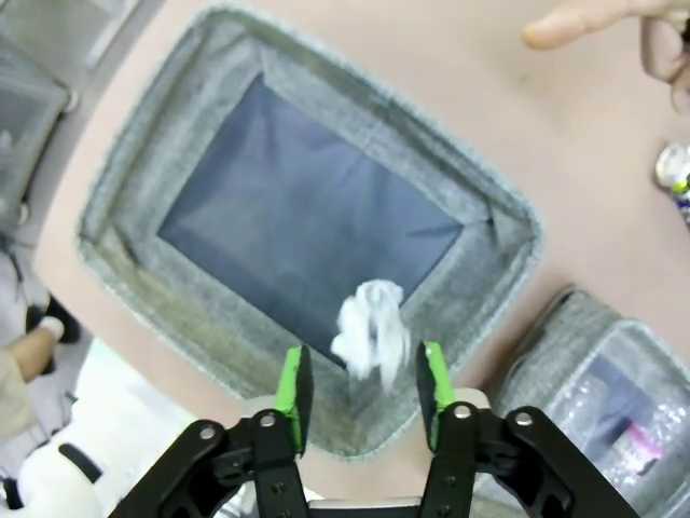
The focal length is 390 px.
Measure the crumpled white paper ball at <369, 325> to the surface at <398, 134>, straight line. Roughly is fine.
15cm
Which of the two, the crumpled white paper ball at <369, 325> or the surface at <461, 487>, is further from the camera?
the crumpled white paper ball at <369, 325>
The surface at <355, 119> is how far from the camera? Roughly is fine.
29cm
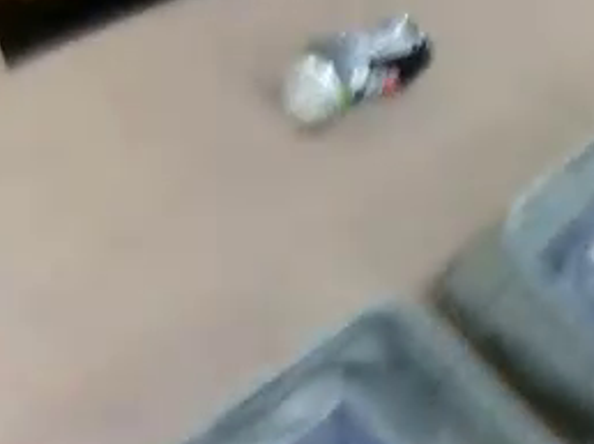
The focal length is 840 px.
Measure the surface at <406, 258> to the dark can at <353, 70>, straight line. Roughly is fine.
14cm
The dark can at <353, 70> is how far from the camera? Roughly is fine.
58cm
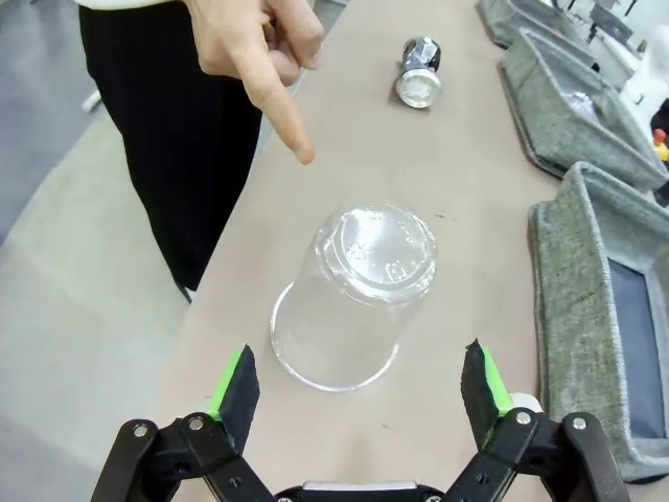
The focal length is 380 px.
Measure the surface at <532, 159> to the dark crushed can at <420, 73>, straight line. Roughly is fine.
17cm
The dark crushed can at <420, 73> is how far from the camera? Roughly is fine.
38cm
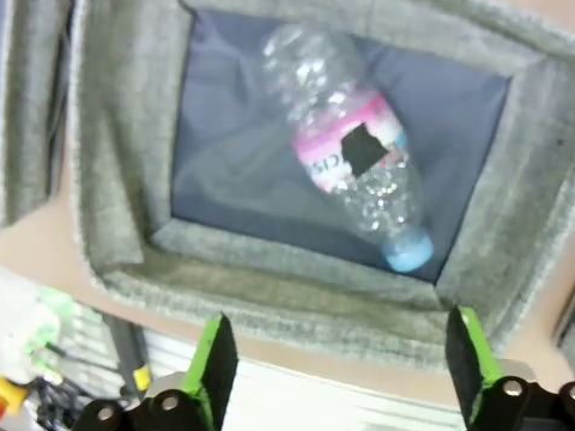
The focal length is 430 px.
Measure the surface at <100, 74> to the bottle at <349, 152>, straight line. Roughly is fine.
16cm
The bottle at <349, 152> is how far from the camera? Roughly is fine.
24cm
